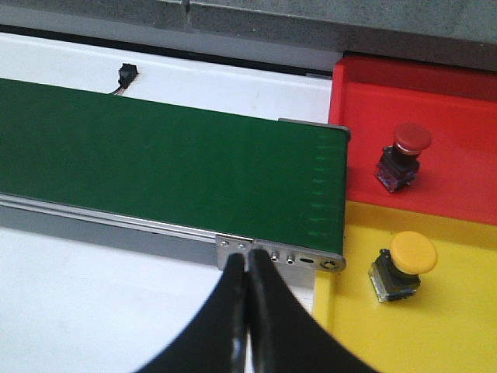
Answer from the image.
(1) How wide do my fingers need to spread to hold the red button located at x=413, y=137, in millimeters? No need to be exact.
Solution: About 36 mm.
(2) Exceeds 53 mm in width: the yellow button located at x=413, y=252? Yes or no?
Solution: No.
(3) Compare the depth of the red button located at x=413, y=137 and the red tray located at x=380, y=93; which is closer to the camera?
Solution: The red button.
